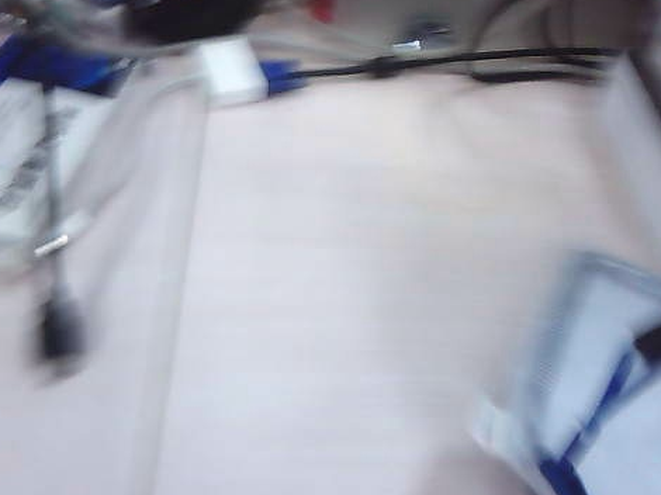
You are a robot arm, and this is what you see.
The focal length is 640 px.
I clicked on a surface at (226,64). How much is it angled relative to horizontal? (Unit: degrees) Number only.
3
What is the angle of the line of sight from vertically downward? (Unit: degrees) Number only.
41
